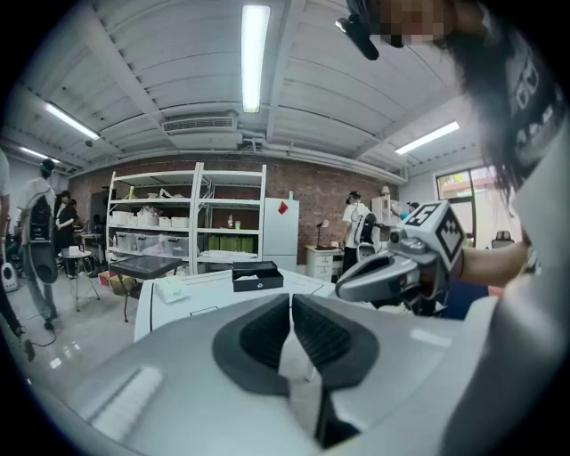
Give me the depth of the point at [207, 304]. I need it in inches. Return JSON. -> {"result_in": 16.6}
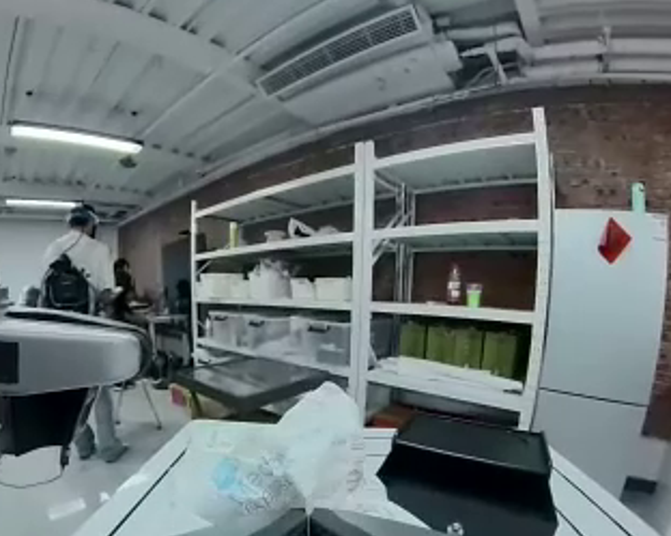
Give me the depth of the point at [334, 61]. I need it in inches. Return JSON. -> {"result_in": 85.6}
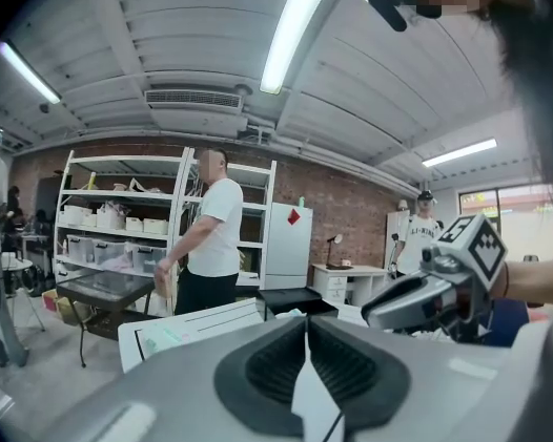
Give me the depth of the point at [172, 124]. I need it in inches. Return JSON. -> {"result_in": 81.8}
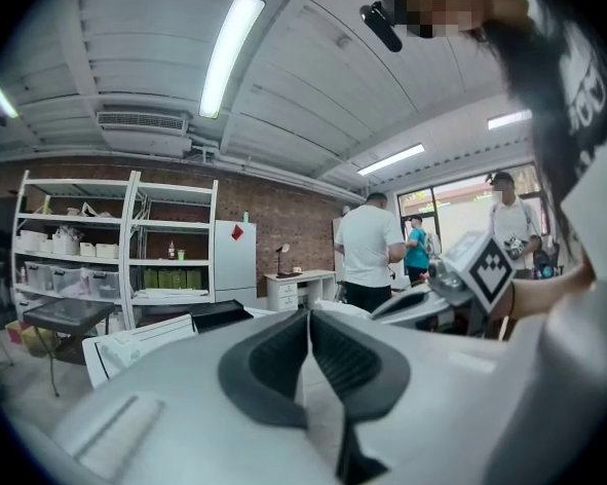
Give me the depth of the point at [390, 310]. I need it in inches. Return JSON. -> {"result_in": 7.6}
